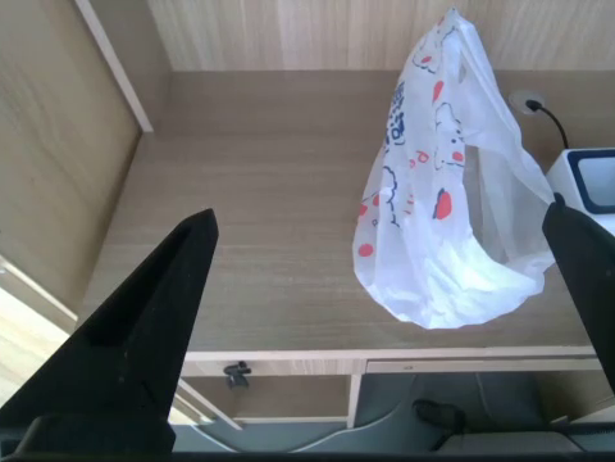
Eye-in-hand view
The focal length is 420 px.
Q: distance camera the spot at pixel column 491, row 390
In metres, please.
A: 1.07 metres from the camera.
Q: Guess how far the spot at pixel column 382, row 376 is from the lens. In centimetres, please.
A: Around 111 centimetres.
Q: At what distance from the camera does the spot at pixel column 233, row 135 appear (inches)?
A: Somewhere near 25 inches.
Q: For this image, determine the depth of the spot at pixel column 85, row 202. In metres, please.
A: The depth is 0.53 metres.
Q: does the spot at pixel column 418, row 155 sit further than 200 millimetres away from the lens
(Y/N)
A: Y
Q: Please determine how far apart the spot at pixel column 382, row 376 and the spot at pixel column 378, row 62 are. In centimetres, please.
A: 78 centimetres or so.
